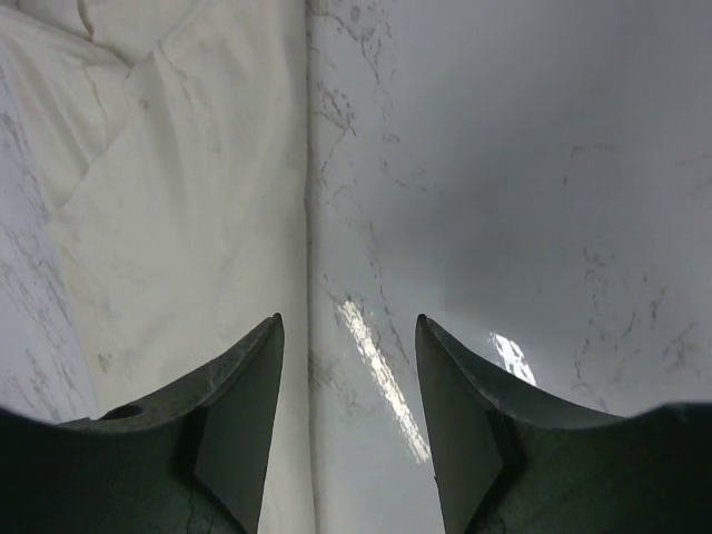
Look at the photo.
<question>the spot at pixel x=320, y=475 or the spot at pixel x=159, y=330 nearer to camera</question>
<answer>spot at pixel x=320, y=475</answer>
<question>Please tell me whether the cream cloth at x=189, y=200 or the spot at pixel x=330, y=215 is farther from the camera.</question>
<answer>cream cloth at x=189, y=200</answer>
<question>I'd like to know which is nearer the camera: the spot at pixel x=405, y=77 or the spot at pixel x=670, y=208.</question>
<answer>spot at pixel x=670, y=208</answer>
